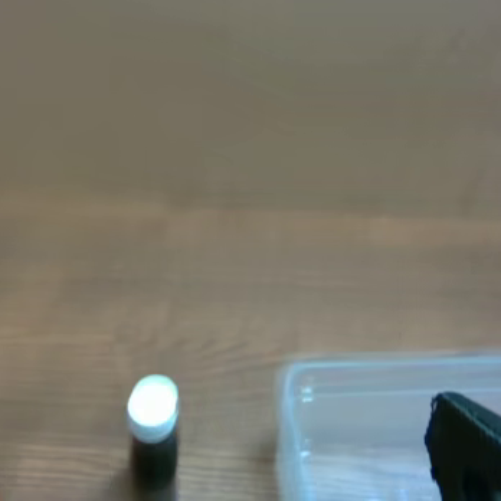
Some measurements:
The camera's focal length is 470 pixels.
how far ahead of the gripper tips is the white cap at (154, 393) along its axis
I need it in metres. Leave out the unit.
0.152
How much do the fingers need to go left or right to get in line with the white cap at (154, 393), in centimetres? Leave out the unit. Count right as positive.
-3.1
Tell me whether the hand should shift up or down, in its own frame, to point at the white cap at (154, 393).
down
